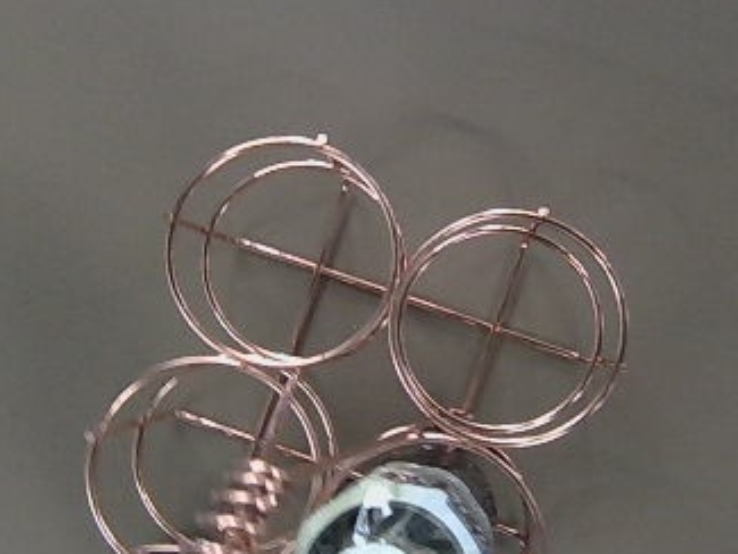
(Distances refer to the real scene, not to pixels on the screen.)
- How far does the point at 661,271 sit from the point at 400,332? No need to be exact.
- Around 12 centimeters.
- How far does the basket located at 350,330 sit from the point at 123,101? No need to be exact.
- Around 15 centimeters.
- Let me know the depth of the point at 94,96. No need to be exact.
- Around 51 centimeters.
